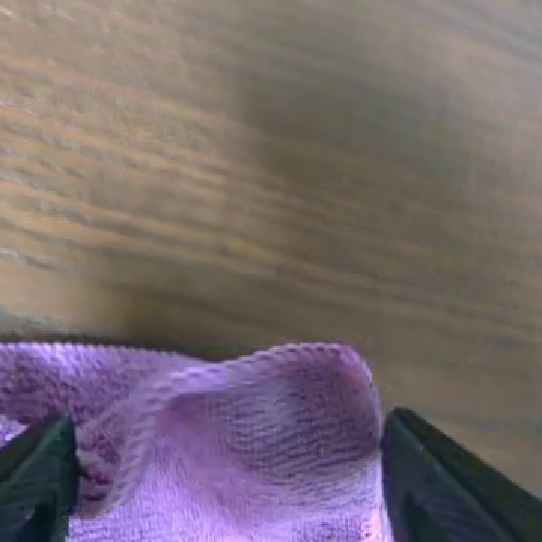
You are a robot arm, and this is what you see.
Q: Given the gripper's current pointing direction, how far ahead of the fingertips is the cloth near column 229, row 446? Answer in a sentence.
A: To be level with the cloth near column 229, row 446, the gripper must still advance 0.015 meters.
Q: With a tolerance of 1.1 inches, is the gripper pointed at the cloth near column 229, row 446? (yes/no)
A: Yes.
